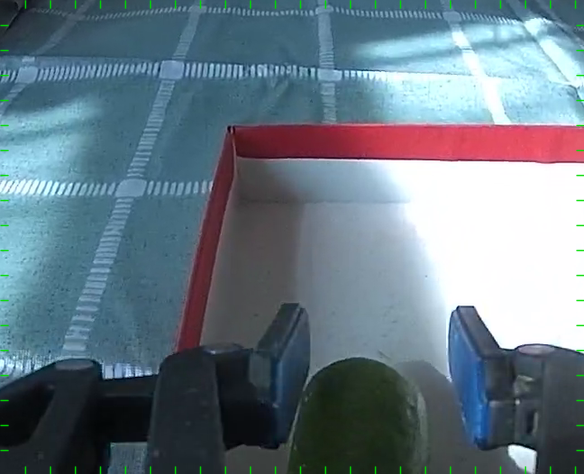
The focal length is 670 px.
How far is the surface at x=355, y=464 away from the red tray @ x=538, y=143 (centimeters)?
17.7

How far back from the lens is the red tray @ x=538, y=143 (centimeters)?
26.2

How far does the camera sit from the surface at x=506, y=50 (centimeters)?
40.9

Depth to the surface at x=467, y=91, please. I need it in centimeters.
35.7

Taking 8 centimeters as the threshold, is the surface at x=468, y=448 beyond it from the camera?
Yes.

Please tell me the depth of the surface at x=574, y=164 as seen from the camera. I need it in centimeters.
26.5

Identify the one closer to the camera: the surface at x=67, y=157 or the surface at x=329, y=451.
surface at x=329, y=451

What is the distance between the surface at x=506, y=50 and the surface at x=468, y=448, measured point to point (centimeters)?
30.5

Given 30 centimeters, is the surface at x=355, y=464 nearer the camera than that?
Yes.

